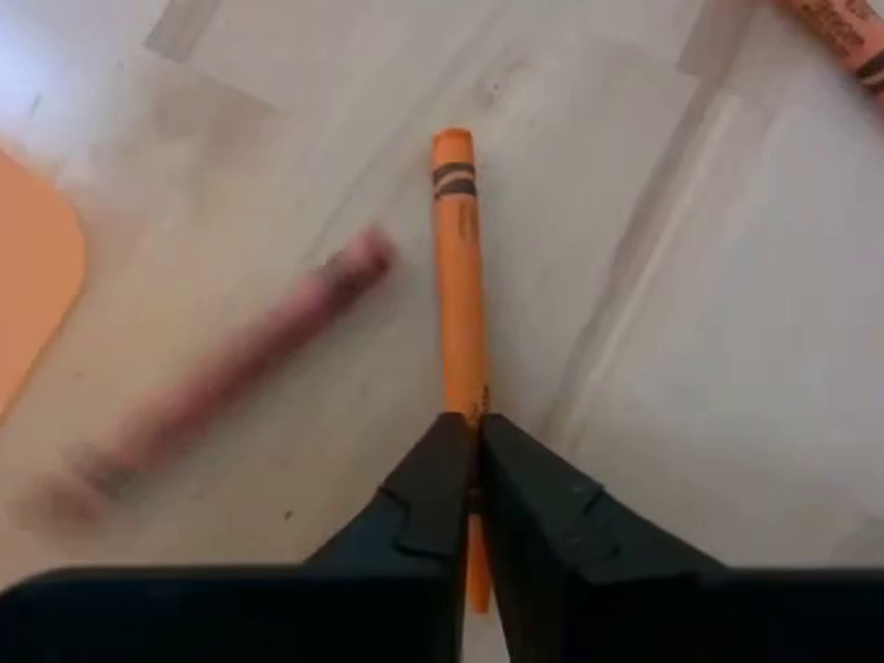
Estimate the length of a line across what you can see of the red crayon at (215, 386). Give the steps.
Real size ≈ 8.9 cm
Edge pixels: (50, 514), (392, 250)
Size in pixels = √((392 - 50)² + (514 - 250)²) = 432 px
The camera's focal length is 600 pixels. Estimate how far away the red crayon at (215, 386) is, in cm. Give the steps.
Distance from the camera = focal length · real size / size in pixels = 600 · 8.9 / 432 = 12.4 cm
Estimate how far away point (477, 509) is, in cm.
9.6
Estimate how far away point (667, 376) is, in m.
0.12
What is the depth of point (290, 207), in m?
0.13
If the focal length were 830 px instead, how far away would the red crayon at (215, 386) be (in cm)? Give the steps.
Distance from the camera = focal length · real size / size in pixels = 830 · 8.9 / 432 = 17.1 cm
